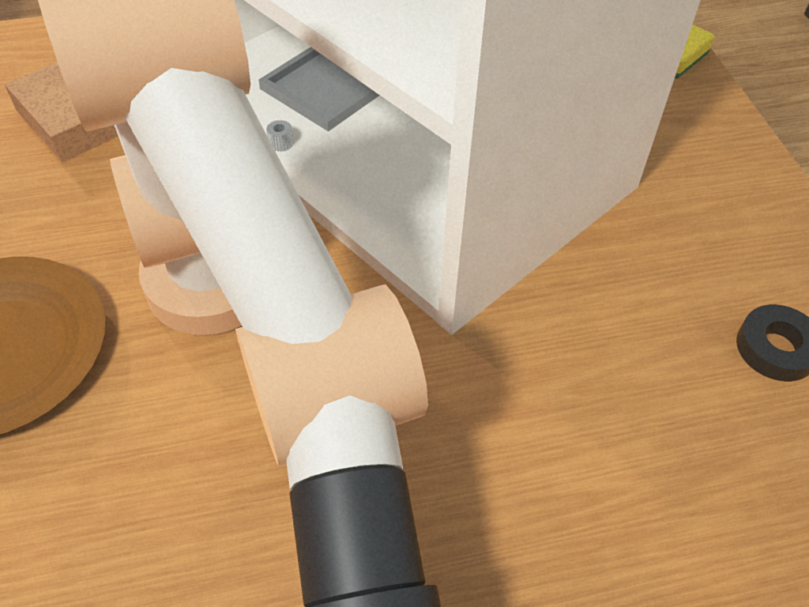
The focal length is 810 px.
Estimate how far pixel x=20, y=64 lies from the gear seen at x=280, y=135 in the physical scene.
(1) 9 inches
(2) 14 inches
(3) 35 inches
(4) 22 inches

2

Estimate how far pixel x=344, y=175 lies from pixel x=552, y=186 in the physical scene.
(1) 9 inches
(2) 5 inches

1

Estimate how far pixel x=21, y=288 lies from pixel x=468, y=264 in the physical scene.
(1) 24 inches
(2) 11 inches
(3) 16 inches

3

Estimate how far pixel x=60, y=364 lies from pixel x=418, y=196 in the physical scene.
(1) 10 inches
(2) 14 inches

2

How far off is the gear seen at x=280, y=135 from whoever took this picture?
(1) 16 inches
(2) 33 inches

2

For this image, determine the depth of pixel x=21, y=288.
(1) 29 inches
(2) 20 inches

1

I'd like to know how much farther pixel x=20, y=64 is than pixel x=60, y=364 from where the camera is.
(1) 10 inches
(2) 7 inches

1

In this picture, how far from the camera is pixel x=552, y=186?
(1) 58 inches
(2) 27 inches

2

